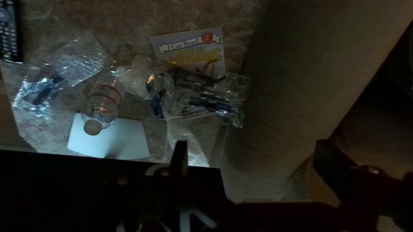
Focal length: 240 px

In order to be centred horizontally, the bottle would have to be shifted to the right.
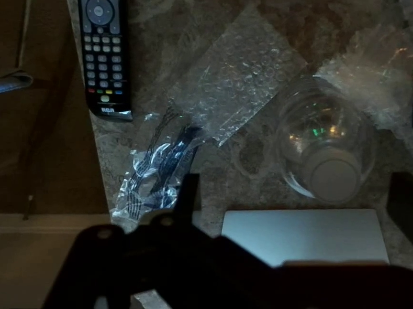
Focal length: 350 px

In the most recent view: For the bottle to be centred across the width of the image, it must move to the left.
